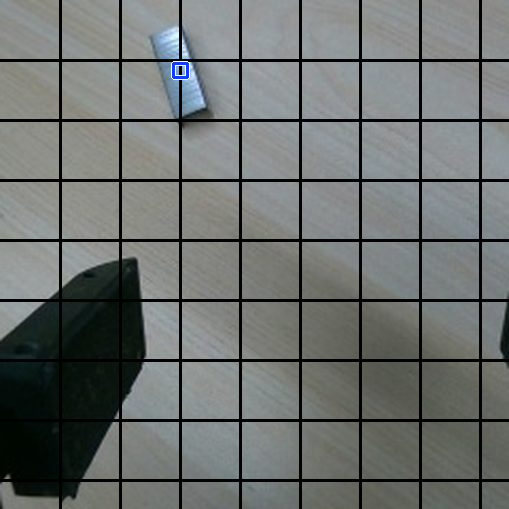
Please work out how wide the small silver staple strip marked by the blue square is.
roughly 0.5 in

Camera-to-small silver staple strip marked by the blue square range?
roughly 6.5 in

